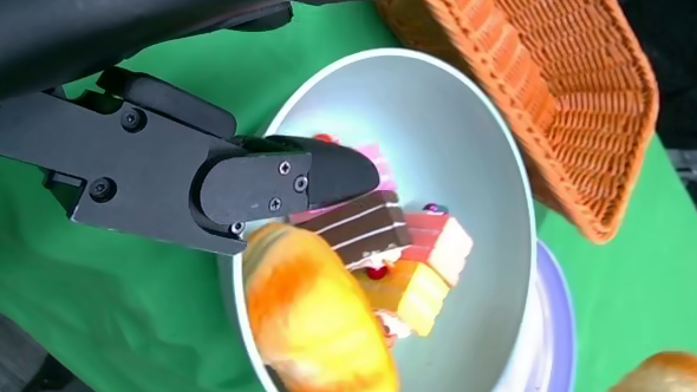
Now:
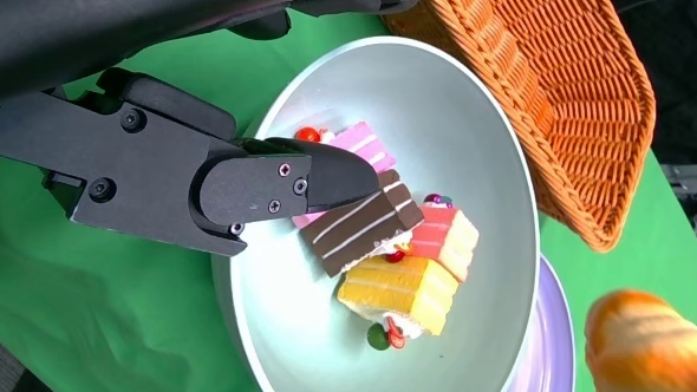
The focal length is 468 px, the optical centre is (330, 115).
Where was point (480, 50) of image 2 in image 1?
[476, 50]
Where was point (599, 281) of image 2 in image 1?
[601, 269]
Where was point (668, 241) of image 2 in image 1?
[672, 228]
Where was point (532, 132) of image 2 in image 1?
[529, 129]
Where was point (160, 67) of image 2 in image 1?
[165, 74]
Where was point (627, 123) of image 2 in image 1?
[629, 114]
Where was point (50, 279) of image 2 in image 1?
[68, 276]
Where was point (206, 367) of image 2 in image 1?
[215, 356]
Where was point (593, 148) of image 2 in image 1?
[595, 139]
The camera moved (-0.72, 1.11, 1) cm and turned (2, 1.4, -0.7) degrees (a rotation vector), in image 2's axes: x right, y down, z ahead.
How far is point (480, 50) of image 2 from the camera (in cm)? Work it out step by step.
Same point in image 1: (476, 50)
Lens distortion: small
Corrected for the turn = (476, 50) rotated by (-2, -1.4, 0.7) degrees = (464, 69)
Shift in y = 69 - 50 = 19 px
Pixels from centre = 69 - 115 = -46 px
Depth = (focal length · move down - pixels from centre · move ahead) / shift = (468 · 1.11 - (-46) · 1) / 19 = (519.48 - (-46)) / 19 = 565.48 / 19 = 29.8 cm
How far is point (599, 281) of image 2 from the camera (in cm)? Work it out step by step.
Same point in image 1: (601, 269)
Lens distortion: small
Corrected for the turn = (601, 269) rotated by (-2, -1.4, 0.7) degrees = (587, 288)
Shift in x = 587 - 599 = -12 px
Pixels from centre = 587 - 330 = 257 px
Depth = (focal length · move right - pixels from centre · move ahead) / shift = (468 · (-0.72) - 257 · 1) / (-12) = (-336.96 - 257) / (-12) = -593.96 / (-12) = 49.5 cm
